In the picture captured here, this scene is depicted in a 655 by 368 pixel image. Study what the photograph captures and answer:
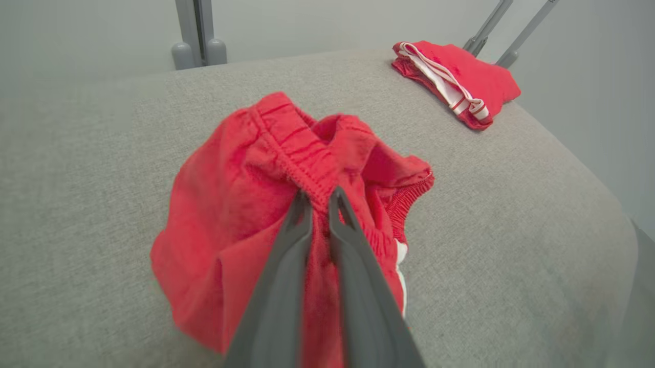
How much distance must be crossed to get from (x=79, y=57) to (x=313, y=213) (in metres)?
0.577

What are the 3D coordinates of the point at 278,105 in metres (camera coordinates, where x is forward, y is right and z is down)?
(0.111, -0.021, -0.032)

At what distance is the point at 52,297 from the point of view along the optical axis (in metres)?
0.132

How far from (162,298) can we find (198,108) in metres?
0.174

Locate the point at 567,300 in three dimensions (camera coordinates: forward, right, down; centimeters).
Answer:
(22.6, 23.1, 11.8)

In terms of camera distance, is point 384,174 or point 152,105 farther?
point 152,105

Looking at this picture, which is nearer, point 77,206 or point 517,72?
point 77,206

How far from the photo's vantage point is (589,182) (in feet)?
1.141

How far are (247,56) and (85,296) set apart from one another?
57.8 cm

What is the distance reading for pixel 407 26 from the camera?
0.760 m

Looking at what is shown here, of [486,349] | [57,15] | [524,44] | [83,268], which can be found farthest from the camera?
[524,44]

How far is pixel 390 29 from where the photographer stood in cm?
73.8

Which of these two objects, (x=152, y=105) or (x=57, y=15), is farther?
(x=57, y=15)

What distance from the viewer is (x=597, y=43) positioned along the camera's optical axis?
68.2 cm

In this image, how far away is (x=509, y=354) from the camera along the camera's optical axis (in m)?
0.184

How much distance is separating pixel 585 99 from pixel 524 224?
0.838m

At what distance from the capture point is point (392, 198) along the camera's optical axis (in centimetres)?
17.5

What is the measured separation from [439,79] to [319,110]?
0.623ft

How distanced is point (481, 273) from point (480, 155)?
0.504 feet

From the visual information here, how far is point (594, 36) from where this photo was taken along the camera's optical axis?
0.684 meters

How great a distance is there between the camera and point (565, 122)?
2.667 feet

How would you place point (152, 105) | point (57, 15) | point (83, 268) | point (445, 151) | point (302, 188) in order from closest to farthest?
point (302, 188) < point (83, 268) < point (152, 105) < point (445, 151) < point (57, 15)

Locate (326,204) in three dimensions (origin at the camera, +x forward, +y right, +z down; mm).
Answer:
(90, 0, 10)
